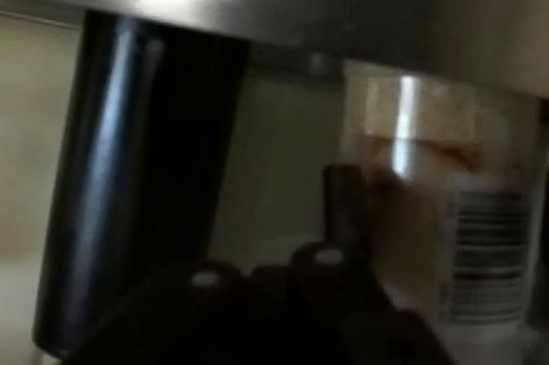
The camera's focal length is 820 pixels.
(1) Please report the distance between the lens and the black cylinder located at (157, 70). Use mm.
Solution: 183mm.
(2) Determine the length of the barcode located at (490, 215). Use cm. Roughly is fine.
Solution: 3cm.
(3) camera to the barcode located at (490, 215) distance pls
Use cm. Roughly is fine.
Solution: 17cm.
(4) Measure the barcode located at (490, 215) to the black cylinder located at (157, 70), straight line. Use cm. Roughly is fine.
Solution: 8cm.
